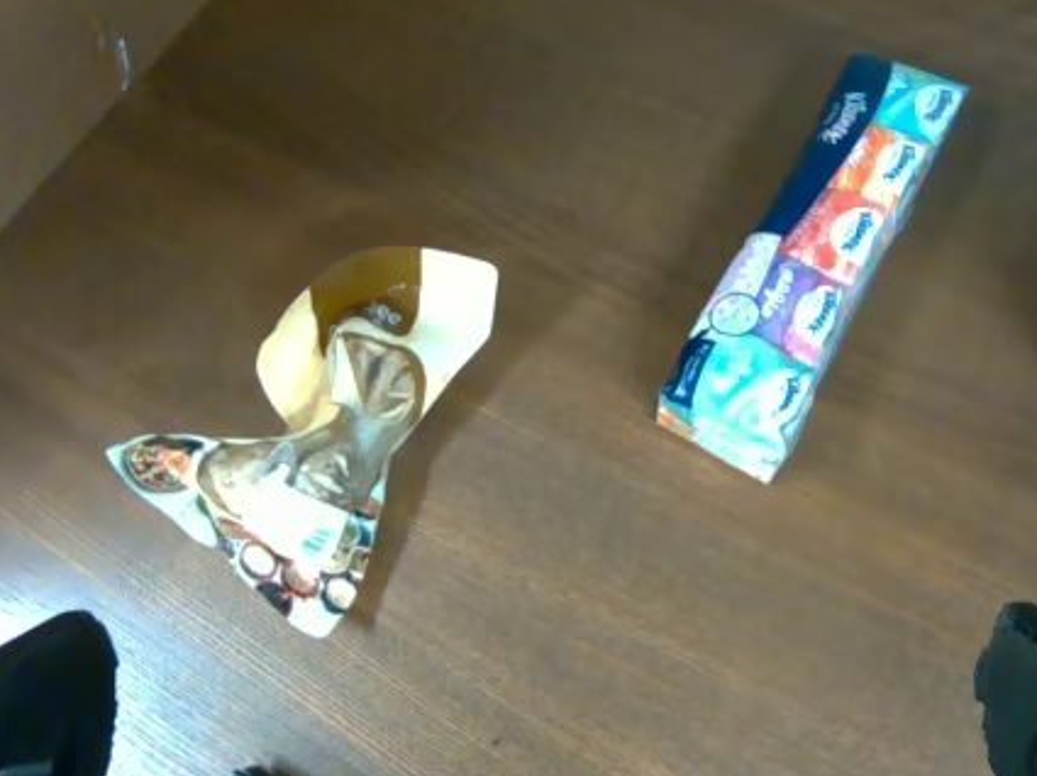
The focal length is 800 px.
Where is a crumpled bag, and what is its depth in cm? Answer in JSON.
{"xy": [337, 450], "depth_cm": 42.3}
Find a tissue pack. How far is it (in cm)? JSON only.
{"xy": [816, 264], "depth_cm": 42.8}
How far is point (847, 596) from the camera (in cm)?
41.8
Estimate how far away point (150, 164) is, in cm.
54.7
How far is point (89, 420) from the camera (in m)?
0.476
